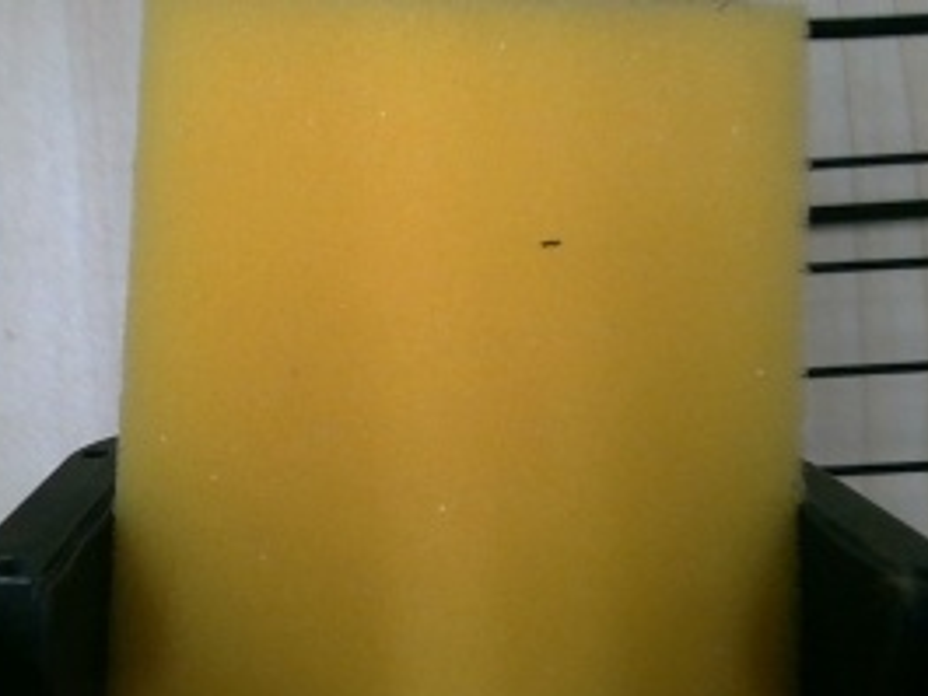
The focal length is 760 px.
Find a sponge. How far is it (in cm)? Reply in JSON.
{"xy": [460, 421], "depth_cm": 6.3}
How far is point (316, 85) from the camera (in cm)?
6.5
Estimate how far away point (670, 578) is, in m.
0.06
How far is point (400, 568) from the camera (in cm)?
6.3
